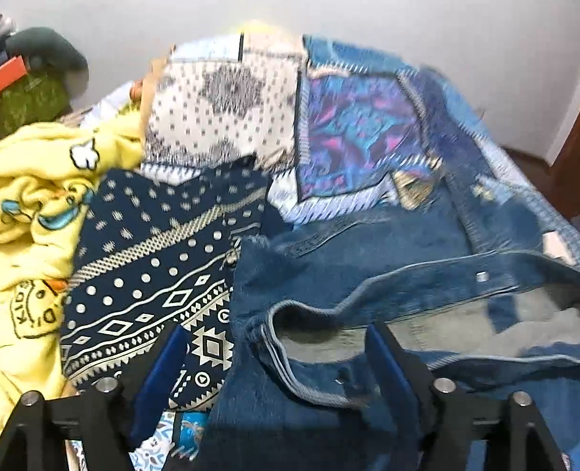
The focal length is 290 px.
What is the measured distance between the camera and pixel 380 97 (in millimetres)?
439

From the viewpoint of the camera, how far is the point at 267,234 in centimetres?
28.6

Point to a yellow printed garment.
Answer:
[23, 220]

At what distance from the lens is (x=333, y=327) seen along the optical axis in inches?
7.64

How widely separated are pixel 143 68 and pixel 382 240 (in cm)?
139.8

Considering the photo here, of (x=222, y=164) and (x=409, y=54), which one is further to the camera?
(x=409, y=54)

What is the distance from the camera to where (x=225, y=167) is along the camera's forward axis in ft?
1.210

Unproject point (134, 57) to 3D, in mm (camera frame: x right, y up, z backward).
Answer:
(-708, 847, -1041)

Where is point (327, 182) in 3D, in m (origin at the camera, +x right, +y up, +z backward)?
(0.048, 0.068, -0.368)

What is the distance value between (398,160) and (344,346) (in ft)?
0.890

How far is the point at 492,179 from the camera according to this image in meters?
0.435

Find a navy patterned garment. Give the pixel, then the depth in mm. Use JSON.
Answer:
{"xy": [161, 258], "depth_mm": 246}

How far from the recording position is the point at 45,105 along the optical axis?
0.887m

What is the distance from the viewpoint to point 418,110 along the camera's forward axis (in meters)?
0.411

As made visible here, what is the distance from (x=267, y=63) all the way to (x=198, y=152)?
0.693ft

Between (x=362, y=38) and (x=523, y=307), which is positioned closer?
(x=523, y=307)

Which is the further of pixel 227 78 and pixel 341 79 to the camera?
pixel 341 79

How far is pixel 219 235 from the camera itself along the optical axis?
10.94 inches

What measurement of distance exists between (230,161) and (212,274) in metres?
0.188

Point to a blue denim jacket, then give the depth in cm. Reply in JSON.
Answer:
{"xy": [395, 286], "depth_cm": 21.6}

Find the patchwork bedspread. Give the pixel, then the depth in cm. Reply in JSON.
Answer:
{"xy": [361, 129], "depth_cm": 40.5}
